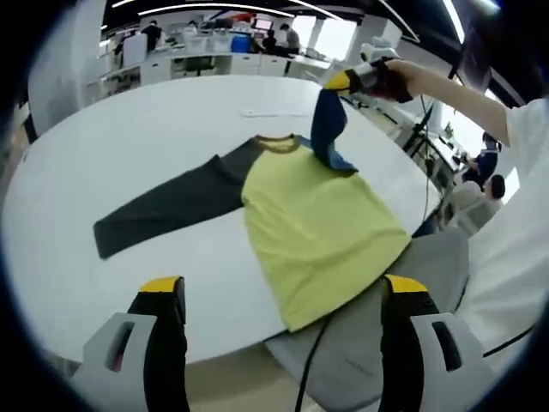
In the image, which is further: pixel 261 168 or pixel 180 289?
pixel 261 168

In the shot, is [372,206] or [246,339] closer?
[246,339]

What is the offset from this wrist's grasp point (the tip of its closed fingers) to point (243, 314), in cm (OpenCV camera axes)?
(-5.3, 11.0, 9.6)

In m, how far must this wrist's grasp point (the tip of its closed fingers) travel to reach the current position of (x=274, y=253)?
0.168

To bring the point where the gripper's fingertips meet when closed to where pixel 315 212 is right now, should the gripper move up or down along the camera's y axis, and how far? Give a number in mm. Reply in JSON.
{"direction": "up", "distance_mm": 30}

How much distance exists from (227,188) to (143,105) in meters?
0.619

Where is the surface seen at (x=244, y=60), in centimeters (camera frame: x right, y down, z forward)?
(-47.7, -182.8, 179.1)

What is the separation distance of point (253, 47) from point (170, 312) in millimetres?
2761

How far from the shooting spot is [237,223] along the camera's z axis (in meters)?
0.311

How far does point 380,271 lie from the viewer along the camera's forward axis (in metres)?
0.312

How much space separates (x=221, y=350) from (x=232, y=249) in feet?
0.539

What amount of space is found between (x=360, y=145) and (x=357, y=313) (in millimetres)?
582

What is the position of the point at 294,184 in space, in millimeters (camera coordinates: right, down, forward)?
(28, -38, 400)

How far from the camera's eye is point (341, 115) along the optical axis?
0.321 m

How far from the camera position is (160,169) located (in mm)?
340

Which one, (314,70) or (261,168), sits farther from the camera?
(314,70)

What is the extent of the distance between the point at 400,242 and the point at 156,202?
0.545 meters

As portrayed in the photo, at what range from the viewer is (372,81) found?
9.74 inches

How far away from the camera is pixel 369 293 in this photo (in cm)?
28.3

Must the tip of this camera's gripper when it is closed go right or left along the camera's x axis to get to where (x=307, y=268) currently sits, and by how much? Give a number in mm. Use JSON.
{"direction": "right", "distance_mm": 45}

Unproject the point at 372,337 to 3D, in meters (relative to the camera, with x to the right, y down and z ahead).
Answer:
(0.160, 0.239, 0.224)

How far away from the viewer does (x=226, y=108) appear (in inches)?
22.51

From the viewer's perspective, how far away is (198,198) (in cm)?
31.9

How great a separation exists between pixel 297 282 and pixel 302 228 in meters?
0.103

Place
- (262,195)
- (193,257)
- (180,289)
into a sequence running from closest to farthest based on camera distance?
(180,289) < (193,257) < (262,195)

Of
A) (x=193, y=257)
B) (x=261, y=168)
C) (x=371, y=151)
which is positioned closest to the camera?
(x=193, y=257)

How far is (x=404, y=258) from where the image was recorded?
0.346 m
